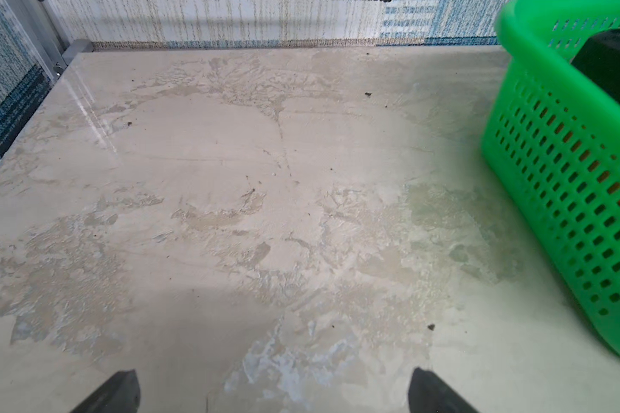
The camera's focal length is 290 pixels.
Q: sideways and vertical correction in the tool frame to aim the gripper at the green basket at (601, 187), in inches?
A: Right by 6.7 in, up by 1.4 in.
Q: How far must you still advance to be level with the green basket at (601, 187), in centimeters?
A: 7.8 cm.
